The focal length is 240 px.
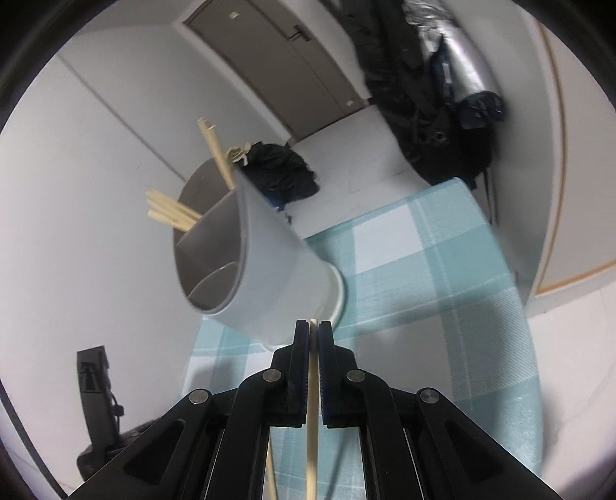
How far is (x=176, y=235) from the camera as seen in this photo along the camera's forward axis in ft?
0.70

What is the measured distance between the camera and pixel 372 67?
25.0cm

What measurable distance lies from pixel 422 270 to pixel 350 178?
1155 mm

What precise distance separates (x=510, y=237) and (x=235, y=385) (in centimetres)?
58.9

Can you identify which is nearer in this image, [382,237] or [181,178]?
[382,237]

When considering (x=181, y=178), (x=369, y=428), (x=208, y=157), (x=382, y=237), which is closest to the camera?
(x=369, y=428)

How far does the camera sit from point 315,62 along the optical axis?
161.2 cm

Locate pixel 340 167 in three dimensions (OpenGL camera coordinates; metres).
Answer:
(0.164, 0.622, -1.396)

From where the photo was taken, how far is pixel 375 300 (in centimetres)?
21.6

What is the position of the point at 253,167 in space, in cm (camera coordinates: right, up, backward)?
(-33.8, 54.8, -119.9)

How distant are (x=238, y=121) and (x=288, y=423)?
2242 mm

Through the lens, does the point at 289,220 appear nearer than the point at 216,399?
No

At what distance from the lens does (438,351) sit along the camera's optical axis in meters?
0.15

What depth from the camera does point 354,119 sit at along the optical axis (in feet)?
6.13

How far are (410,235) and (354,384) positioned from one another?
0.19 m

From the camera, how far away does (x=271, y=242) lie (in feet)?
0.56

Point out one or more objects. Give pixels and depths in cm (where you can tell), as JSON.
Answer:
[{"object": "teal-and-white checked tablecloth", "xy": [443, 269], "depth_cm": 18.7}, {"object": "grey divided utensil holder", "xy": [266, 277], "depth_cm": 16.6}, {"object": "single chopstick", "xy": [313, 389]}]

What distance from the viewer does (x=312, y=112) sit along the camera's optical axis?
6.843ft
